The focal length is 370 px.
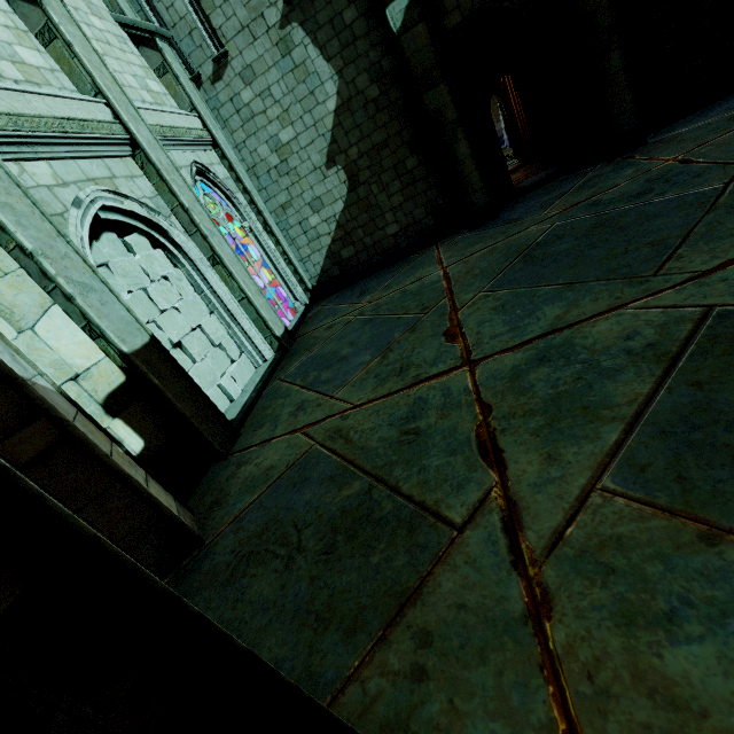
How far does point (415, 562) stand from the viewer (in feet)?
8.76

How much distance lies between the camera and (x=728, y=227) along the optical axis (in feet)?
13.3

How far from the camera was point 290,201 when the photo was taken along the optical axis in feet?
33.3

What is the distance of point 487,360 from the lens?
427 cm

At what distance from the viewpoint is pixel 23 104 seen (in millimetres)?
4863

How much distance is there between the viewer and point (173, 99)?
8875 mm

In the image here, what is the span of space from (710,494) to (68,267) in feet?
20.8

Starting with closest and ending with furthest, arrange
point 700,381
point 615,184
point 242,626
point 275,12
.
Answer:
point 700,381, point 242,626, point 615,184, point 275,12

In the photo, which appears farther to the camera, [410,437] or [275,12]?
[275,12]

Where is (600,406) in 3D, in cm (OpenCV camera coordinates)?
(189, 32, 298)

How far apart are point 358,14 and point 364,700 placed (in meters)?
11.5

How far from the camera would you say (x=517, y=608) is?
2.13m

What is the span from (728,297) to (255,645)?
4891mm

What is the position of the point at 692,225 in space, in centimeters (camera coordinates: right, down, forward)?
(396, -172, 446)

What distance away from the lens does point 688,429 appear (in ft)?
8.13

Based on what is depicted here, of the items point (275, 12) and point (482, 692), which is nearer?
point (482, 692)

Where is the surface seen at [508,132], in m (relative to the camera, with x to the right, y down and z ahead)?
(4.75, -7.87, 12.32)

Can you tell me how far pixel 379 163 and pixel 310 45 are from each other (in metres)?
2.92

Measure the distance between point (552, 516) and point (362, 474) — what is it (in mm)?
1817

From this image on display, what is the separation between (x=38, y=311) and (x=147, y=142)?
420cm

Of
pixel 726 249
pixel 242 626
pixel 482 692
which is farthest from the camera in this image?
pixel 726 249

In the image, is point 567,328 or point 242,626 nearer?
point 242,626

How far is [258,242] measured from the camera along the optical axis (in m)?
10.1
